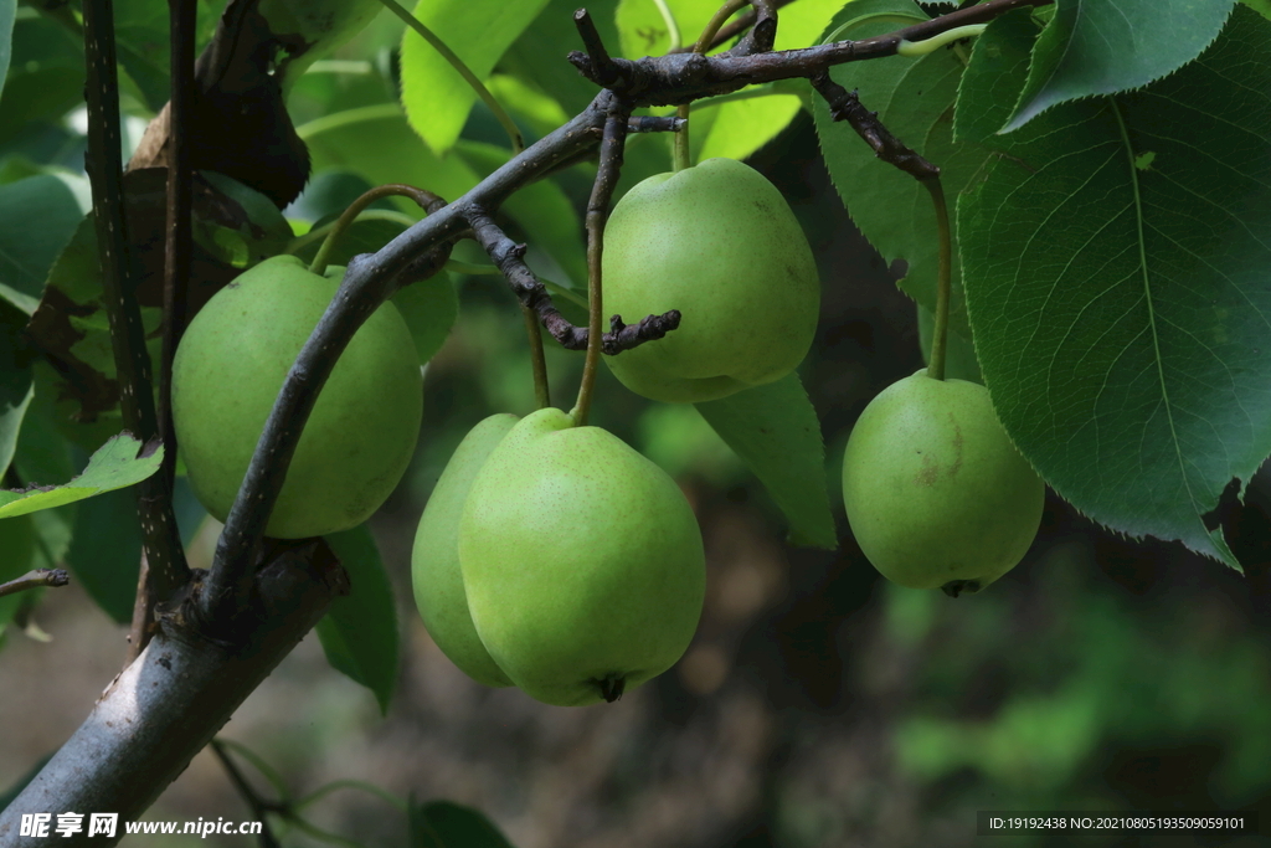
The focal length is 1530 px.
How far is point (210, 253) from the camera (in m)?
0.458
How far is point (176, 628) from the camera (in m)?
0.404
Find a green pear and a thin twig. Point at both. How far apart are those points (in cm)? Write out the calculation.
Green pear: pixel (579, 561), depth: about 33.9 cm
Thin twig: pixel (593, 250), depth: about 34.2 cm
Gap across the image: about 6.9 cm
Depth gap = 34.2 - 33.9 = 0.3 cm
Total distance = sqrt(gap across the image^2 + depth gap^2) = sqrt(6.9^2 + 0.3^2) = 6.9 cm
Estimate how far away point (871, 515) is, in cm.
38.7
